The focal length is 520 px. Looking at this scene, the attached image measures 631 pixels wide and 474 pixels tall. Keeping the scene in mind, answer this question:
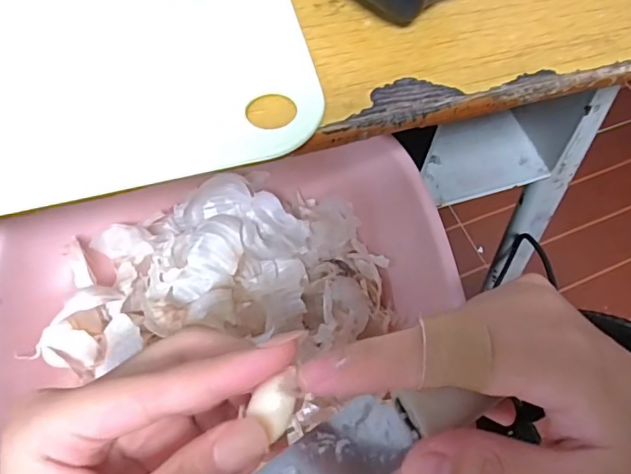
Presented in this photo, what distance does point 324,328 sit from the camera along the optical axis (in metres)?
0.288

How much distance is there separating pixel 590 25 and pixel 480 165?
15.7 cm

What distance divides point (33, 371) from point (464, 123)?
318mm

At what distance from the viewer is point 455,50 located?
223mm

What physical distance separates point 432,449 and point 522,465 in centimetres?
2.6

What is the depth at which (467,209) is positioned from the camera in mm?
1072

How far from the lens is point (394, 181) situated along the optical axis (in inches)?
11.13

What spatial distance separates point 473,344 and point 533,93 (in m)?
0.134

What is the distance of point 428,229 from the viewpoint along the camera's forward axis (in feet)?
0.866

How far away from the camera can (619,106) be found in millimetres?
1369

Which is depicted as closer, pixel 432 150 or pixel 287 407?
pixel 287 407

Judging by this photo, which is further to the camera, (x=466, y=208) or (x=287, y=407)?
(x=466, y=208)

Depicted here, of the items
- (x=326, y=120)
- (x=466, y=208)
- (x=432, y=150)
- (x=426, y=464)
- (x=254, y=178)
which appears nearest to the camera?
(x=426, y=464)

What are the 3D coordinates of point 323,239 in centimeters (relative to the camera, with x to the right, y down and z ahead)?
(0.6, 0.0, 30.2)

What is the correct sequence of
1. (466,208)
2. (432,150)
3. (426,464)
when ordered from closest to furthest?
1. (426,464)
2. (432,150)
3. (466,208)

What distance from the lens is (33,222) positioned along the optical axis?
27.3 cm

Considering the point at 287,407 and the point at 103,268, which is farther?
the point at 103,268

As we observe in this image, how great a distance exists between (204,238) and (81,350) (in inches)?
2.92

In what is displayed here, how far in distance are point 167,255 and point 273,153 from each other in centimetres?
11.5

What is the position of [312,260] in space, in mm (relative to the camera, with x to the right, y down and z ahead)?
(0, 13, 306)

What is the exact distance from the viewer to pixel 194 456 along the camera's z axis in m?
0.152

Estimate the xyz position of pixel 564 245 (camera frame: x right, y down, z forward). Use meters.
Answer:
(0.705, 0.022, 1.391)

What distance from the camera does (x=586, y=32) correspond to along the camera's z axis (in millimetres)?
227
